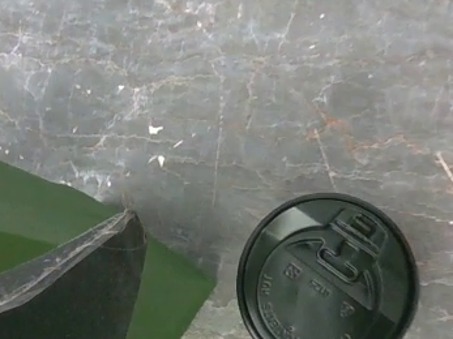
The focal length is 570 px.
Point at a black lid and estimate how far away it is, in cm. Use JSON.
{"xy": [327, 277], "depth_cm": 27.2}
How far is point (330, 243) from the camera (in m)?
0.273
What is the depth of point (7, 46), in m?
0.459
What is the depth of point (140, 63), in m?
0.443
